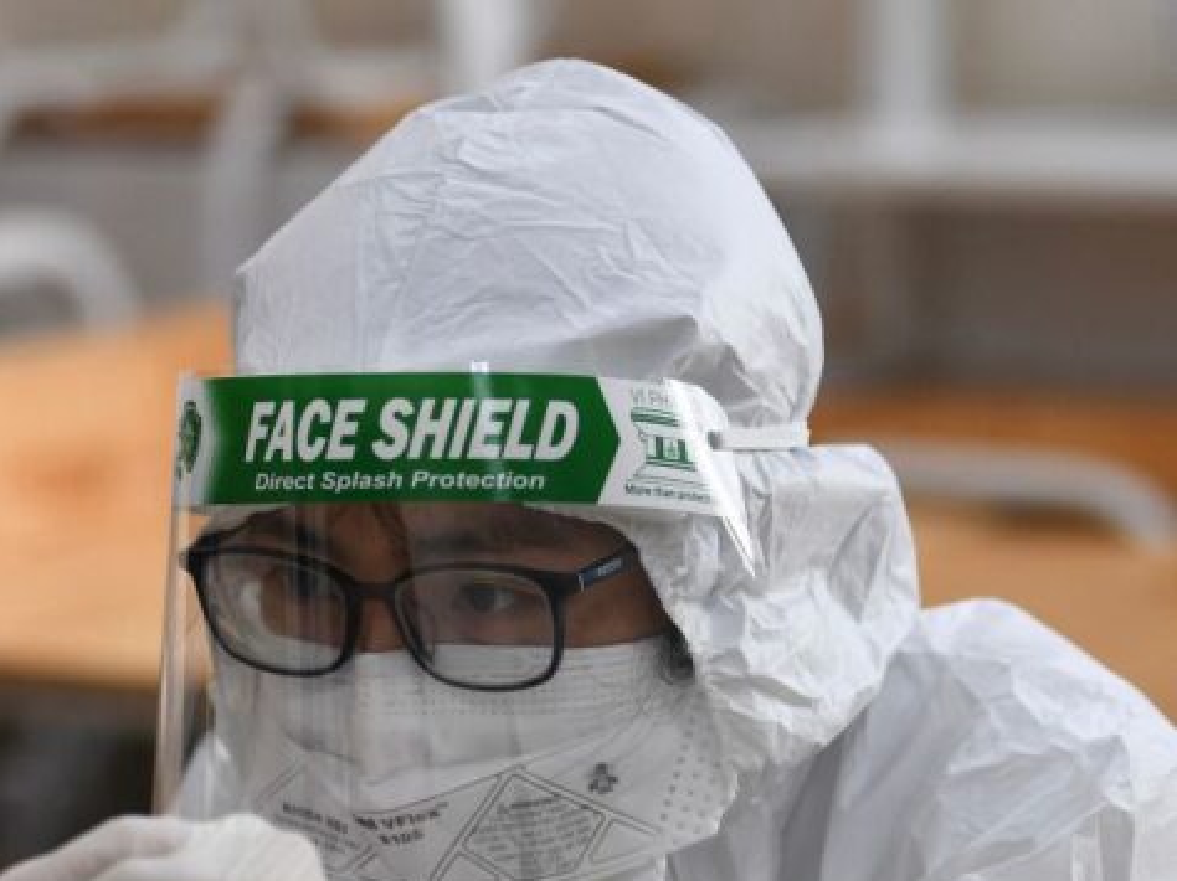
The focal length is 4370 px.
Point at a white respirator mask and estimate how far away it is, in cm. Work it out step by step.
Position in the image: (478, 770)
Edges: (239, 760), (736, 785)
Apparent size = √((736 − 239)² + (785 − 760)²) = 498 px
Physical size ≈ 15.0 cm
Depth = focal length × physical size ÷ apparent size = 4370 × 15.0 ÷ 498 = 131.6 cm
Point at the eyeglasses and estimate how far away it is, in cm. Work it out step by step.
Position in the image: (423, 609)
Edges: (199, 604), (626, 569)
Apparent size = √((626 − 199)² + (604 − 569)²) = 428 px
Physical size ≈ 12.9 cm
Depth = focal length × physical size ÷ apparent size = 4370 × 12.9 ÷ 428 = 131.7 cm
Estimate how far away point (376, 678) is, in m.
1.308
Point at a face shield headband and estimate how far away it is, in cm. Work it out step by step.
Position in the image: (468, 442)
Edges: (180, 433), (805, 442)
Apparent size = √((805 − 180)² + (442 − 433)²) = 625 px
Physical size ≈ 18.6 cm
Depth = focal length × physical size ÷ apparent size = 4370 × 18.6 ÷ 625 = 130.1 cm
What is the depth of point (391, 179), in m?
1.381
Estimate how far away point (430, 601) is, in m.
1.312
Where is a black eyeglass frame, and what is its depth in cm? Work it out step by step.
Position in the image: (391, 596)
Edges: (197, 596), (629, 567)
Apparent size = √((629 − 197)² + (596 − 567)²) = 433 px
Physical size ≈ 13.2 cm
Depth = focal length × physical size ÷ apparent size = 4370 × 13.2 ÷ 433 = 133.2 cm
